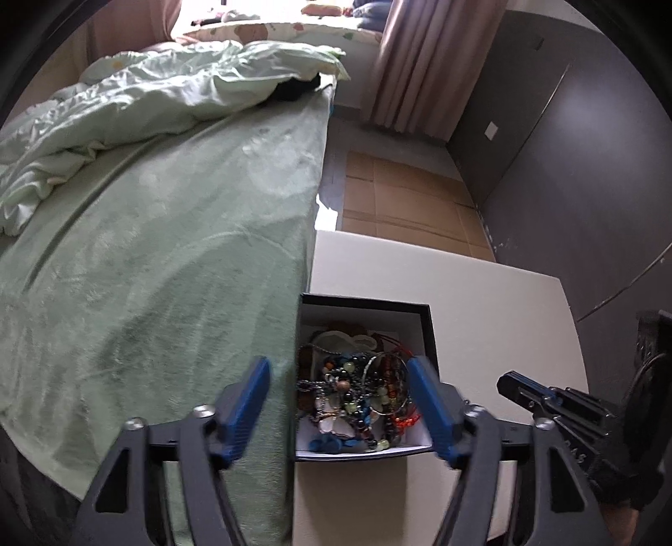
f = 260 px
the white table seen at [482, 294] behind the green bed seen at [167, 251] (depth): 5.3 cm.
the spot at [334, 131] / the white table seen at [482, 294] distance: 135.2 cm.
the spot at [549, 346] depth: 27.2 cm.
